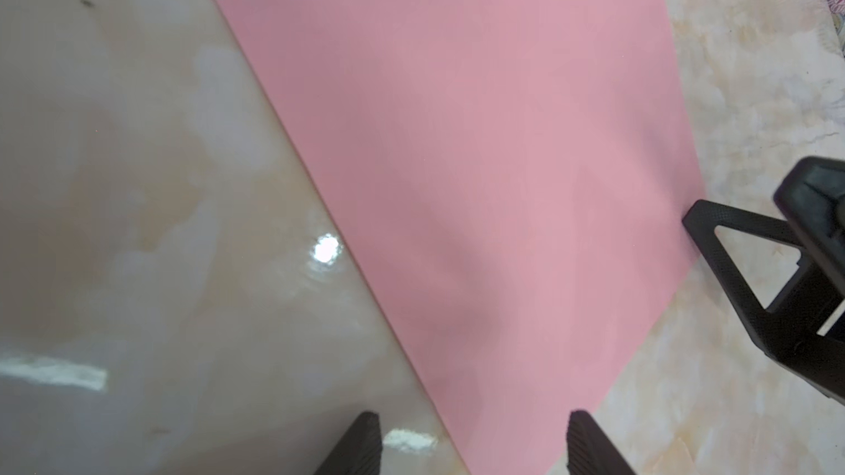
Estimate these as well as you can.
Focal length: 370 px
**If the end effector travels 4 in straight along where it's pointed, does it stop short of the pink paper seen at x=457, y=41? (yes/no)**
no

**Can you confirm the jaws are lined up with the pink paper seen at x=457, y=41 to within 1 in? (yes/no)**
no

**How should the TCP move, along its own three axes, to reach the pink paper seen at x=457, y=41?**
left 0.2 in, up 3.3 in, forward 2.4 in

